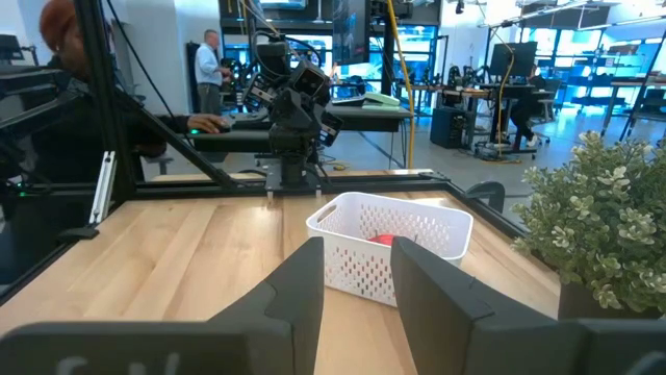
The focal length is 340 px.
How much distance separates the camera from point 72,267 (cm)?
47.6 cm

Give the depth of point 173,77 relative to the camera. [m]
4.811 m

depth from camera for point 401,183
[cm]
80.5 cm

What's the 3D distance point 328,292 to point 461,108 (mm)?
4556 mm

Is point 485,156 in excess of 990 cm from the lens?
no

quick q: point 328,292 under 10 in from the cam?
no

